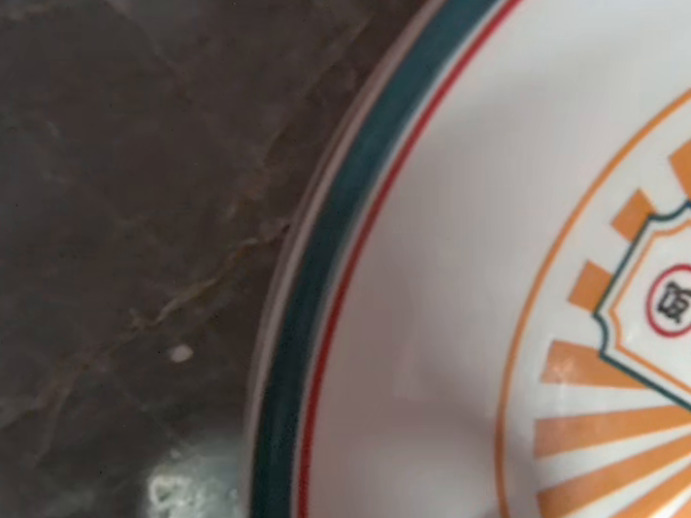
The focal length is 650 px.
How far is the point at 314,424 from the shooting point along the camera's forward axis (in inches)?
3.35

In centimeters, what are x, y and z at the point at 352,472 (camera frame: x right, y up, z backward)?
(0.1, -2.7, -8.9)

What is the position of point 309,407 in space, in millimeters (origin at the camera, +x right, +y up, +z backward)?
(-4, -18, -84)

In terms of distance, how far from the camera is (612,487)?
10.7 cm

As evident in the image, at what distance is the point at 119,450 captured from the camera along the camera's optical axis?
0.106 metres

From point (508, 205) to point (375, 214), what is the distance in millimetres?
20

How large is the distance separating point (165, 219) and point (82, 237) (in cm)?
1.2

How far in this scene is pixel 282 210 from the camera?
4.06 inches

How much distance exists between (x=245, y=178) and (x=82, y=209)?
0.023 m

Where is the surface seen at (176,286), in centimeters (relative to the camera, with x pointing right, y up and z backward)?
(-2.6, -0.4, -10.2)

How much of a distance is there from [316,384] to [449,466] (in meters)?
0.027

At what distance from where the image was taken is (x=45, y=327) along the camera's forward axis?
0.328 ft

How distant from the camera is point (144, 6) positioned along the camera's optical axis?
9.3 cm

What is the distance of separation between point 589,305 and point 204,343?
0.197ft

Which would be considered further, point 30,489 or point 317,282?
point 30,489

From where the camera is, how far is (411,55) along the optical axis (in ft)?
0.258

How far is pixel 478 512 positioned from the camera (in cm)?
10.0

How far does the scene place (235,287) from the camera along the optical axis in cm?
10.4

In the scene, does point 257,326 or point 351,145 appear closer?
point 351,145

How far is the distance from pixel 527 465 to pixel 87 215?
75mm
